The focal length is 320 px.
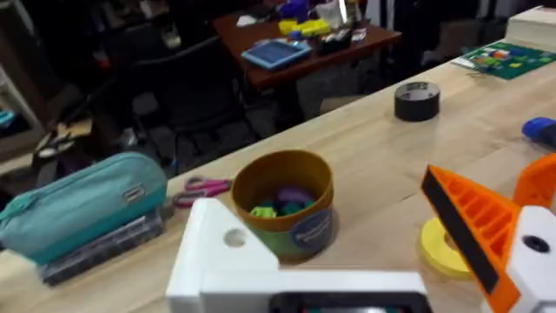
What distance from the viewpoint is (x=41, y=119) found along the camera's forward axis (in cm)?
270.5

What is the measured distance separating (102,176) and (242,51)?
1298 mm

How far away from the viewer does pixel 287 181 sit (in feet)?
1.630

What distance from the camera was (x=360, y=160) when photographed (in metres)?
0.578

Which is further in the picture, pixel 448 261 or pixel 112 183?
pixel 112 183

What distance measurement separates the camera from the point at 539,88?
0.638 m

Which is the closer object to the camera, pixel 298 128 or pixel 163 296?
pixel 163 296

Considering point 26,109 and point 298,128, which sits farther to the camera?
point 26,109

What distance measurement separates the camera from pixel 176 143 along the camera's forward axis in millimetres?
2195

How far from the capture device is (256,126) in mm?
2645

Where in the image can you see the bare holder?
(217,252)

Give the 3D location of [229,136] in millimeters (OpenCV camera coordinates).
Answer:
(-381, -189, 2636)

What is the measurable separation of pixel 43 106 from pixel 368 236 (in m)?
3.163

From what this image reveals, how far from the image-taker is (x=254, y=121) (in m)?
2.733

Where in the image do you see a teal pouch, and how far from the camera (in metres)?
(82,204), 0.486 metres

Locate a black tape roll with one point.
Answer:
(417, 99)

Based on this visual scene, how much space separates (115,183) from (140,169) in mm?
43

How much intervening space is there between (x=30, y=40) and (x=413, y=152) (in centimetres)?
320.1

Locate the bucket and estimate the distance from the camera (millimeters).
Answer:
[287,204], 452 millimeters

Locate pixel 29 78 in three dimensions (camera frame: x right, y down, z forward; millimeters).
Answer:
(-2011, -660, 2580)

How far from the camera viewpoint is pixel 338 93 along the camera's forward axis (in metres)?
2.734
